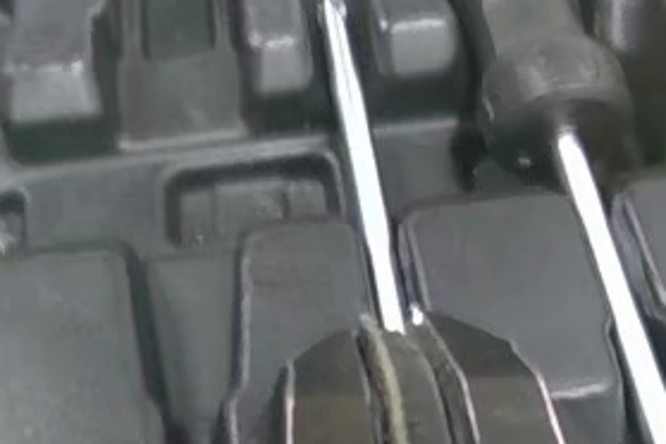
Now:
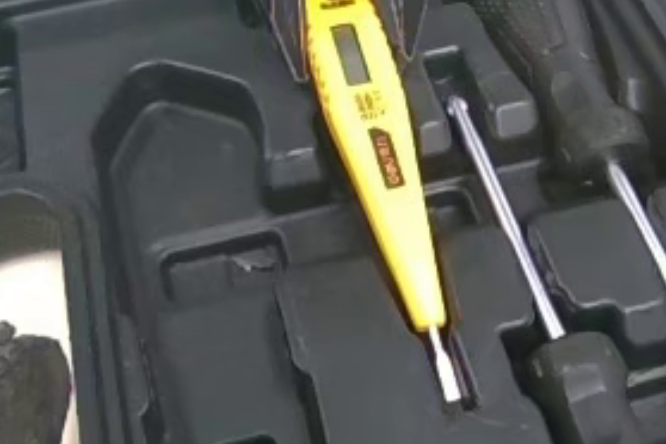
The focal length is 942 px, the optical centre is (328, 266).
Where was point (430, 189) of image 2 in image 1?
[274, 149]
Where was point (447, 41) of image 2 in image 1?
out of view
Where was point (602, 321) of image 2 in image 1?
hidden
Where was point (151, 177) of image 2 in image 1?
out of view
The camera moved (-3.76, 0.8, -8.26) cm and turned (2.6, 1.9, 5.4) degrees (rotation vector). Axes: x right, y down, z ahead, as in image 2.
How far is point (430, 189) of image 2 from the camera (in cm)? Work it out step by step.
In image 1: (274, 149)
Lens distortion: small
Corrected for the turn = (274, 149) rotated by (-2.6, -1.9, -5.4) degrees = (234, 199)
Shift in x = 234 - 430 = -196 px
Pixels from centre = 234 - 328 = -94 px
Depth = (focal length * move right - pixels from centre * move ahead) / shift = (942 * (-3.76) - (-94) * (-8.26)) / (-196) = (-3541.92 - 776.44) / (-196) = -4318.36 / (-196) = 22.0 cm
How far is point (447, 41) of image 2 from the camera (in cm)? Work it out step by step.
In image 1: out of view, so can't triangulate
Depth by eye ~ 22.9 cm
